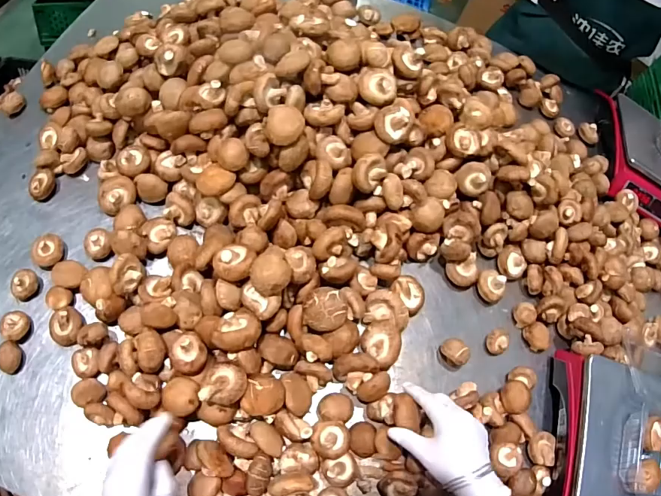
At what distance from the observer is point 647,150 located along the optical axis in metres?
0.804

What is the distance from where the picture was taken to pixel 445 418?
1.461 feet

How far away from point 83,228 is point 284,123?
320 millimetres

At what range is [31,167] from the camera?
61.0 centimetres

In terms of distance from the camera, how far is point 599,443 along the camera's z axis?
481 millimetres

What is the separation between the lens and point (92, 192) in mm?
615

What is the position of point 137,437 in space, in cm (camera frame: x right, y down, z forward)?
(-18.9, 17.4, 38.9)

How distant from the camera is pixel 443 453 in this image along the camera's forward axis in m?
0.422

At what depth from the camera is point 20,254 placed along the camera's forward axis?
55.4 centimetres

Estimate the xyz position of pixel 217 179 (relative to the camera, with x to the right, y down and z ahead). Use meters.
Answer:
(-0.143, -0.088, 0.575)

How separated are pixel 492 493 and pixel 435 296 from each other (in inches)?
12.31

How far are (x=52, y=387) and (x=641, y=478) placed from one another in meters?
0.761

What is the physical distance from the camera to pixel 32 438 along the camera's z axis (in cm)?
45.8

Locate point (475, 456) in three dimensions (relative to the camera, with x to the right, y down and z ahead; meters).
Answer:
(0.148, 0.212, 0.425)

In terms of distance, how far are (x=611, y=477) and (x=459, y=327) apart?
302mm

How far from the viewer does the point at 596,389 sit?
20.23 inches

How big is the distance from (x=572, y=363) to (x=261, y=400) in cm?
42.1
